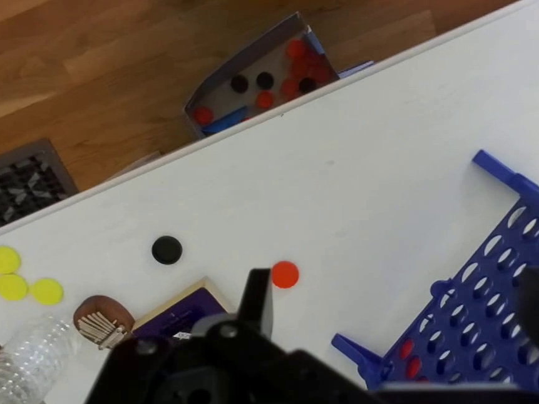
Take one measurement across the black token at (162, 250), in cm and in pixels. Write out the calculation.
Actual span: about 3.3 cm
Opposite edges: (151, 250), (182, 250)
Span in the image = 182 - 151 = 31 px
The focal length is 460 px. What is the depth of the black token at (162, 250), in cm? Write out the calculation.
Depth = focal length * actual span / span in the image = 460 * 3.3 / 31 = 49.0 cm
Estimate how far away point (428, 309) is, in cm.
47.1
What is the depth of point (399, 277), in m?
0.523
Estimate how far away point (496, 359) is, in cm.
35.8
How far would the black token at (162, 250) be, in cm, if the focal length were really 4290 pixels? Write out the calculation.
Depth = focal length * actual span / span in the image = 4290 * 3.3 / 31 = 456.7 cm
